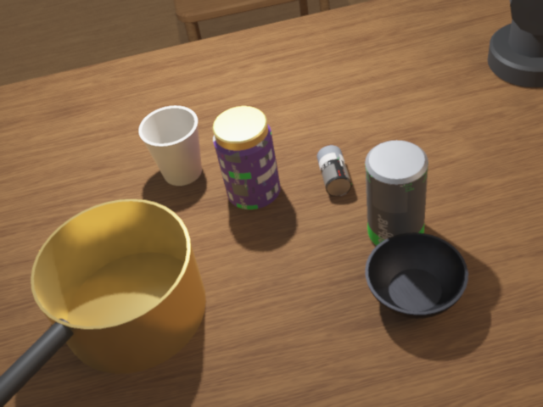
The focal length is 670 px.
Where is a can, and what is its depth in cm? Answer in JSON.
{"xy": [395, 190], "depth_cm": 69.7}
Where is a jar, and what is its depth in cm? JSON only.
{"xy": [246, 157], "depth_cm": 77.8}
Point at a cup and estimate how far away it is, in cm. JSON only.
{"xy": [179, 153], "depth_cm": 84.7}
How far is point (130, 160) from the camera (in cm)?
94.5
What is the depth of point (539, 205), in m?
0.80
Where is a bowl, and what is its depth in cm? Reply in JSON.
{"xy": [417, 275], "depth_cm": 74.9}
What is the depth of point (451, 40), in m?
1.04
